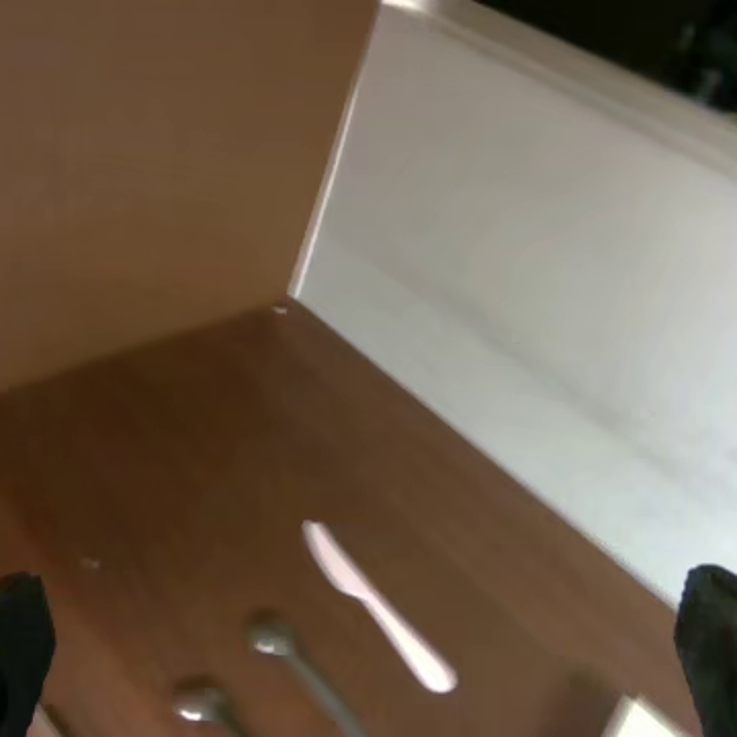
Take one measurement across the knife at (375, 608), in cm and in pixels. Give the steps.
True size ≈ 17.6 cm
Edges: (303, 526), (449, 691)
Apparent size = √((449 - 303)² + (691 - 526)²) = 220 px
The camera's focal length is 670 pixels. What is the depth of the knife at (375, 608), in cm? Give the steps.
Distance from the camera = focal length × true size / apparent size = 670 × 17.6 / 220 = 53.6 cm
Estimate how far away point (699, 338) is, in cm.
54.6
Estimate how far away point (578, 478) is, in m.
0.653
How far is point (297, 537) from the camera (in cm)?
56.6
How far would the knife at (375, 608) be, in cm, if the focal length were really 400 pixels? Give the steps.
Distance from the camera = focal length × true size / apparent size = 400 × 17.6 / 220 = 32.0 cm
